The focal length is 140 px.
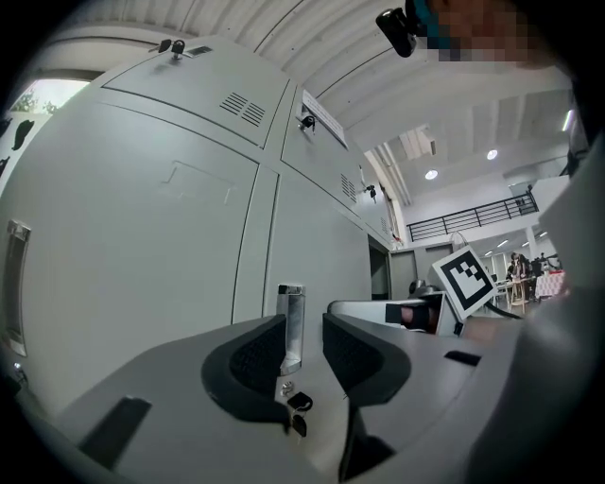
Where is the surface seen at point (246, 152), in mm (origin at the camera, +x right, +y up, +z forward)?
(-73, 116, 161)

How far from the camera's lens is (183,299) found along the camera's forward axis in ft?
0.306

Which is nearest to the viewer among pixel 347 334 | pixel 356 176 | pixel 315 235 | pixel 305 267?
pixel 347 334

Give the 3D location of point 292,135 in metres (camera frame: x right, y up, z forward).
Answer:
(-0.019, 0.203, 0.236)

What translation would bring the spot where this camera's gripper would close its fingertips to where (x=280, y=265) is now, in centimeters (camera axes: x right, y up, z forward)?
(-3.5, 2.5, 5.9)

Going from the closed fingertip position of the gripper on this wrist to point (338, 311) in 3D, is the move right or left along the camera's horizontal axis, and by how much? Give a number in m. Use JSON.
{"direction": "right", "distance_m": 0.034}

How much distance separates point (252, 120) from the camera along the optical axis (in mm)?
176

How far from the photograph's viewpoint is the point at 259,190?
0.166m

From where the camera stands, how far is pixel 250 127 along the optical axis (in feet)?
0.561

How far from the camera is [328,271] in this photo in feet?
0.763

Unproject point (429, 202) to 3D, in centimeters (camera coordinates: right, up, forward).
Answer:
(468.9, 143.7, 415.3)

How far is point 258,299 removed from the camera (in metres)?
0.142

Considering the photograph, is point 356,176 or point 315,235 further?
point 356,176

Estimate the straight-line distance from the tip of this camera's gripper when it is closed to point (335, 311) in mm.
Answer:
59

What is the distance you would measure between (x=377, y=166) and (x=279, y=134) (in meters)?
4.593

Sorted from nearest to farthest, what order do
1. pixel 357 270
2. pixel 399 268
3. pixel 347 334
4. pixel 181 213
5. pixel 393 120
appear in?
pixel 347 334
pixel 181 213
pixel 357 270
pixel 399 268
pixel 393 120

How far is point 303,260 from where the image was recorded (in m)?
0.198

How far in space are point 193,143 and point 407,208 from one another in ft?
20.890

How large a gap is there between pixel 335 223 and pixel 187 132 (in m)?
0.266

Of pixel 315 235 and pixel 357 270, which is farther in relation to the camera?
pixel 357 270

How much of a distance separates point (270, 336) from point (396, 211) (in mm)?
5935

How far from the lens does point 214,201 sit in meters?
0.126

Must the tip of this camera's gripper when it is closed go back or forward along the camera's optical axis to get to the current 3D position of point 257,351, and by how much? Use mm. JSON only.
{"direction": "back", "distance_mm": 40}

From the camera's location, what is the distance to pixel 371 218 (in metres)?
0.445

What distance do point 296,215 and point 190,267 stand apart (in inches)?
5.75

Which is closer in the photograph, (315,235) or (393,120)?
(315,235)

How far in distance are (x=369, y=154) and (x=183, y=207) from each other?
172.65 inches
